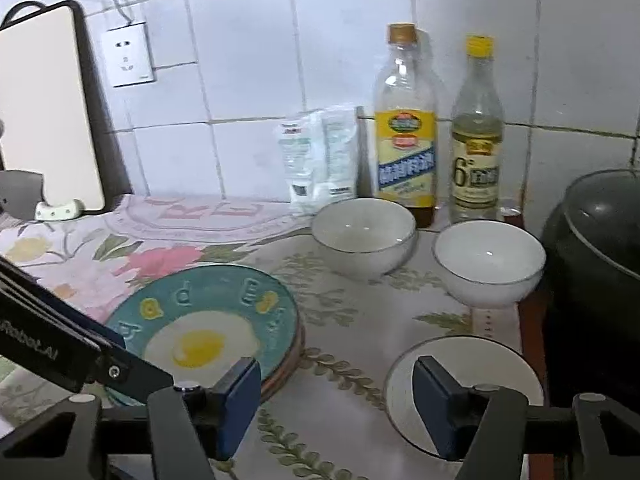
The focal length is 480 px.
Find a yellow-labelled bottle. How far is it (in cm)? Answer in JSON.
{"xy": [408, 87], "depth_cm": 53.2}
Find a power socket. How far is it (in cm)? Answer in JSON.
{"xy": [127, 57], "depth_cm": 62.9}
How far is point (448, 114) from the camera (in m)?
0.582
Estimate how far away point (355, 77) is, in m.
0.587
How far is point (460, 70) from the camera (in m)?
0.548
